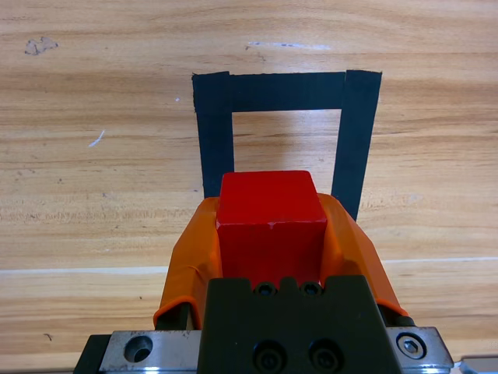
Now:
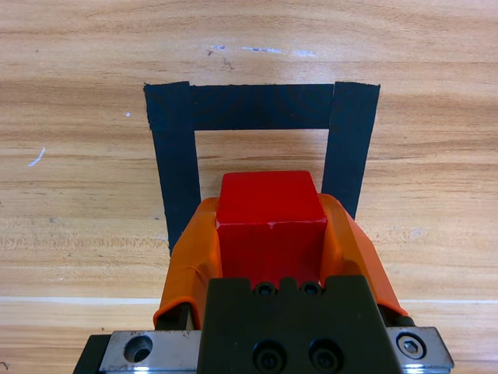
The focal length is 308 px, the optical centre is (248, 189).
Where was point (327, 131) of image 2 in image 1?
[340, 111]
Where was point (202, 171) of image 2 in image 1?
[237, 147]
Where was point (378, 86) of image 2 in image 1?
[380, 73]
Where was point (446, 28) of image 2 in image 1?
[432, 26]
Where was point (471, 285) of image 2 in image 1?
[460, 244]
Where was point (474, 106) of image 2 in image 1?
[456, 88]
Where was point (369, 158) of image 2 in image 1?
[373, 133]
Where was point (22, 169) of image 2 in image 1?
[83, 149]
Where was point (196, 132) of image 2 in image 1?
[233, 114]
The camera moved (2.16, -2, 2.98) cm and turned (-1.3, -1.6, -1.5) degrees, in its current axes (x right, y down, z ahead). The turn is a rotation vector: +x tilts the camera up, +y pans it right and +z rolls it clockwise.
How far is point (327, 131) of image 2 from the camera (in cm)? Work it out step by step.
In image 1: (340, 111)
Lens distortion: small
Corrected for the turn = (340, 111) rotated by (1.3, 1.6, 1.5) degrees = (352, 105)
Shift in y = 105 - 131 = -26 px
Pixels from centre = 105 - 189 = -84 px
Depth = (focal length × move down - pixels from centre × move ahead) / shift = (308 × (-2) - (-84) × 2.98) / (-26) = (-616 - (-250.32)) / (-26) = -365.68 / (-26) = 14.1 cm
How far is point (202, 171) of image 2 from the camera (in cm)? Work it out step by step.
In image 1: (237, 147)
Lens distortion: small
Corrected for the turn = (237, 147) rotated by (1.3, 1.6, 1.5) degrees = (247, 140)
Shift in x = 247 - 202 = 45 px
Pixels from centre = 247 - 248 = -1 px
Depth = (focal length × move right - pixels from centre × move ahead) / shift = (308 × 2.16 - (-1) × 2.98) / 45 = (665.28 - (-2.98)) / 45 = 668.26 / 45 = 14.9 cm
